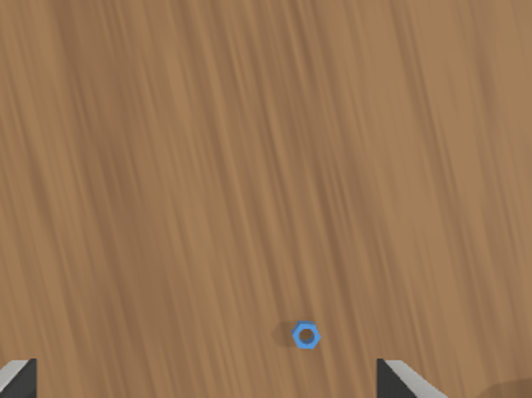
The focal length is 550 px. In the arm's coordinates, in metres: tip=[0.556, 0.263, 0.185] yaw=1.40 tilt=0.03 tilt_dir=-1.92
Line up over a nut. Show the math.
Nut: pixel (312, 339)
Spot straight below the gripper: (213, 292)
Gap right in the picture ≈ 0.039 m
Gap up in the picture ≈ -0.018 m
Picture right, in the arm's axes = (cos(yaw), sin(yaw)) = (cos(1.40), sin(1.40)) = (0.170, 0.985)
Picture up, in the arm's axes = (-sin(yaw), cos(yaw)) = (-0.985, 0.170)
Move = gap right · picture right + gap up · picture up = 0.039 · (0.170, 0.985) + (-0.018) · (-0.985, 0.170) = (0.024, 0.035) m
Goal = tip + move = (0.556, 0.263) + (0.024, 0.035) = (0.580, 0.298) m
Distance to move = √(0.024² + 0.035²) = 0.042 m
Lined up already (within 0.02 m)? 0.042 ≥ 0.02, so no
